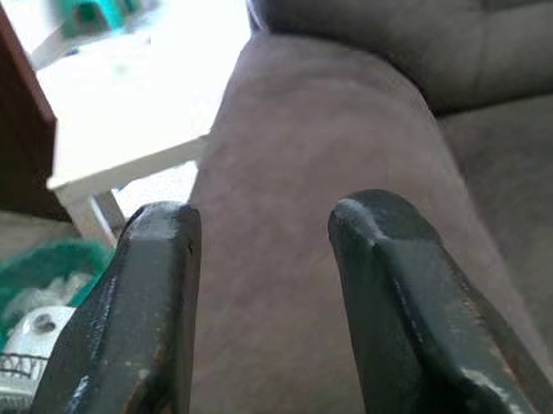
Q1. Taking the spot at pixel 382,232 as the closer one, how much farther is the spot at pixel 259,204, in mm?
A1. Depth-wise, the spot at pixel 259,204 exceeds the spot at pixel 382,232 by 312 mm.

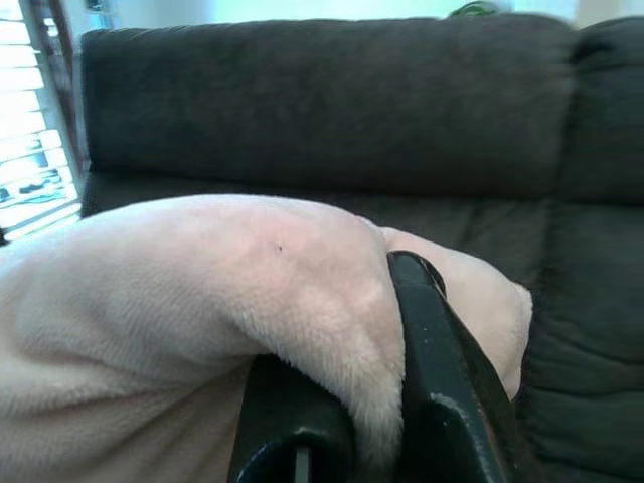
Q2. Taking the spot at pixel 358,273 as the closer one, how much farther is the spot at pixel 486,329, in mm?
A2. Depth-wise, the spot at pixel 486,329 exceeds the spot at pixel 358,273 by 34 mm.

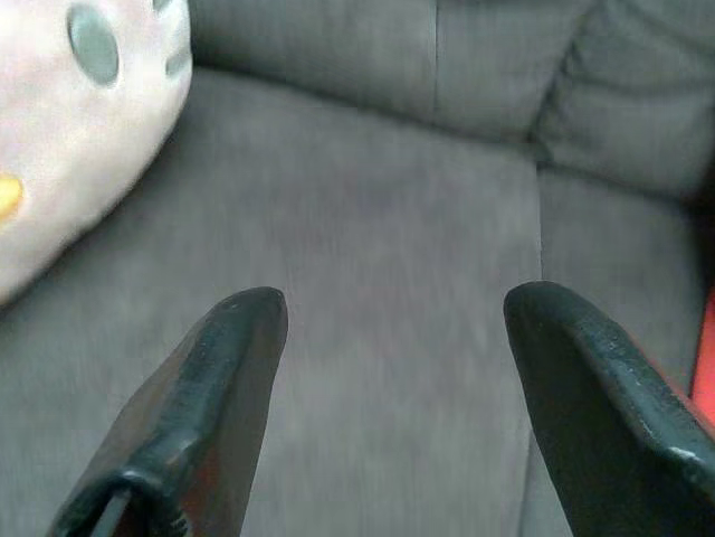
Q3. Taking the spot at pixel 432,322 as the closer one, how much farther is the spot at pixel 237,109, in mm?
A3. Depth-wise, the spot at pixel 237,109 exceeds the spot at pixel 432,322 by 98 mm.

